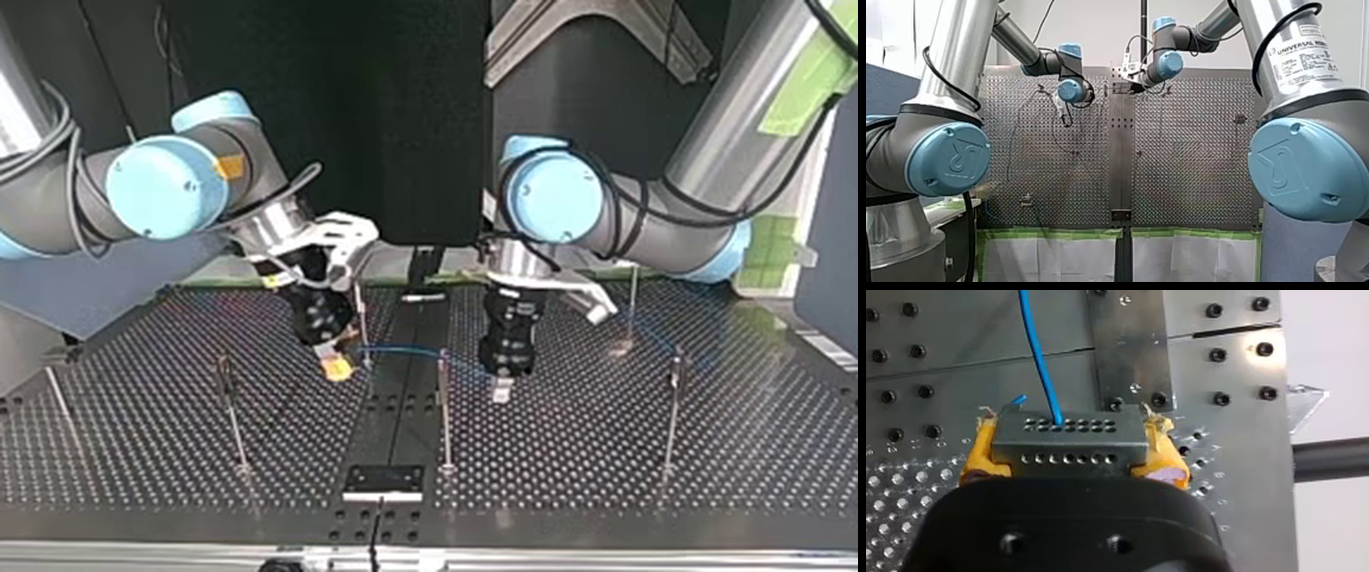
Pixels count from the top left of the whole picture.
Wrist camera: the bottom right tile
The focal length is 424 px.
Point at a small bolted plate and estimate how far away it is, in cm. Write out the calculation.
Pixel: (1131, 339)
Edges: (1093, 345), (1166, 337)
Apparent span = sqrt((1166 - 1093)**2 + (345 - 337)**2) = 73 px
Actual span ~ 5.4 cm
Distance from the camera = focal length * actual span / apparent span = 424 * 5.4 / 73 = 31.4 cm
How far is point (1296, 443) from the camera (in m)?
0.344
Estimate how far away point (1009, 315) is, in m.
0.326
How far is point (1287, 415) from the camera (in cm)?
31.3
